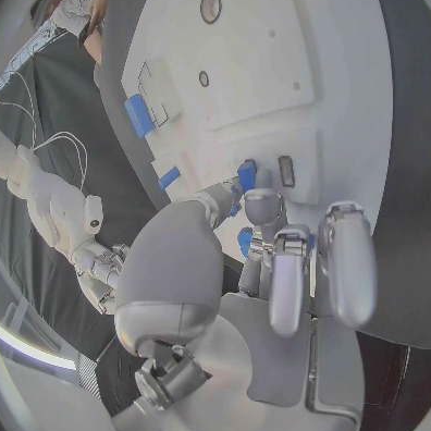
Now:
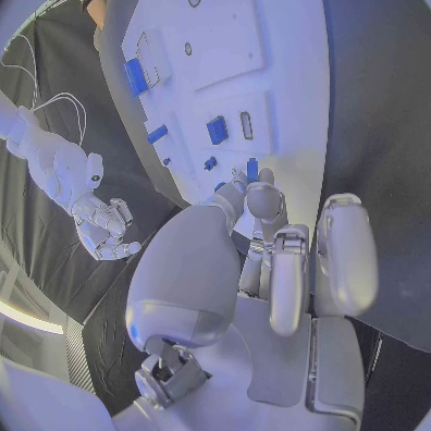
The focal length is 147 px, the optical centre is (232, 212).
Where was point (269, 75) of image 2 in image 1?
[318, 111]
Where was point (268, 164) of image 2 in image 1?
[310, 212]
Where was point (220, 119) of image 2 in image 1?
[251, 163]
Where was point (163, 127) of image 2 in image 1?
[175, 170]
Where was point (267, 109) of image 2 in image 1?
[316, 153]
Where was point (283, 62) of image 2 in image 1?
[337, 95]
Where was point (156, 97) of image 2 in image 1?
[164, 137]
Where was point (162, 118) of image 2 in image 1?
[173, 159]
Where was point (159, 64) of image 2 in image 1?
[167, 100]
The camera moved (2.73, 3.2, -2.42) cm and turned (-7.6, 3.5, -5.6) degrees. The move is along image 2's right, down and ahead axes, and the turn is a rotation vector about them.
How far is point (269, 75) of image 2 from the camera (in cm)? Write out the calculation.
In image 1: (318, 111)
Lens distortion: too large to triangulate
Depth by eye ~ 9.9 cm
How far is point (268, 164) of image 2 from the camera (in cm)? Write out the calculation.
In image 1: (310, 212)
Lens distortion: too large to triangulate
Depth by eye ~ 15.8 cm
